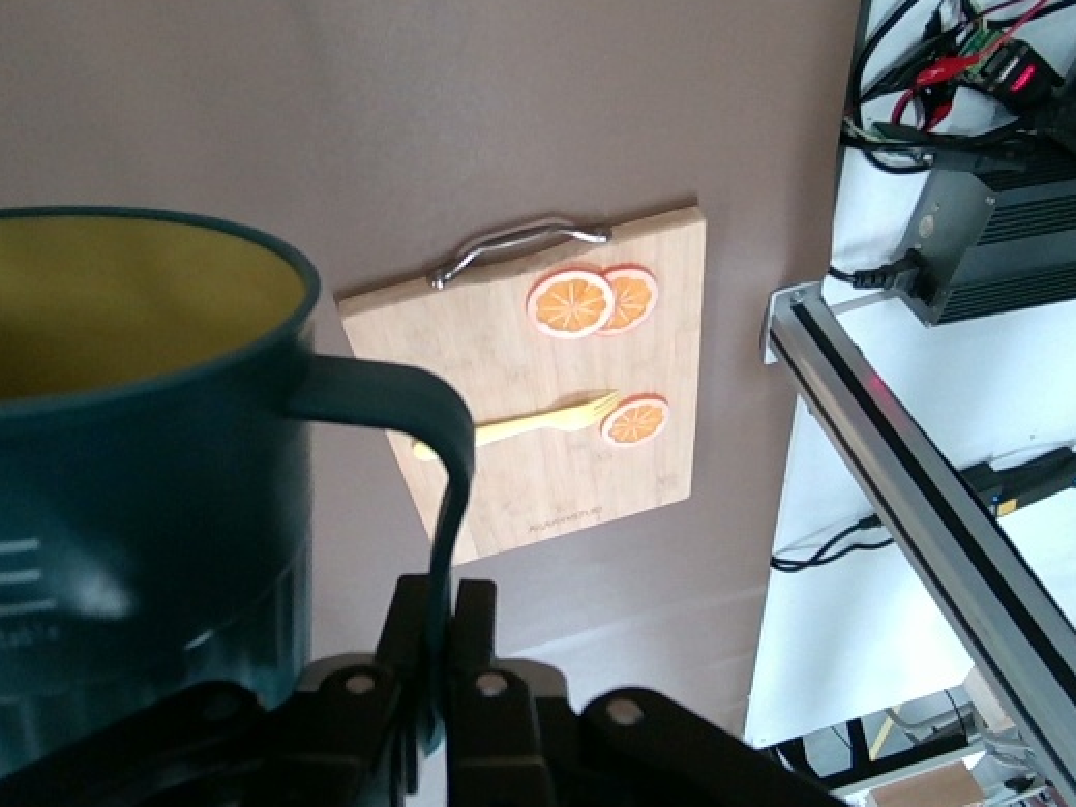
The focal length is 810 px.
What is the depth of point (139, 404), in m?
0.099
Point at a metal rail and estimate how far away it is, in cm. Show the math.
Position in the image: (921, 487)
Endpoints: (927, 589), (1007, 533)
Size in pixels = sqrt((1007 - 927)^2 + (589 - 533)^2) = 98 px
Actual size: about 5.4 cm
Distance from the camera = focal length * actual size / size in pixels = 810 * 5.4 / 98 = 44.6 cm
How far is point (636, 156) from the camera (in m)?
0.478
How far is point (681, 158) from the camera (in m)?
0.487
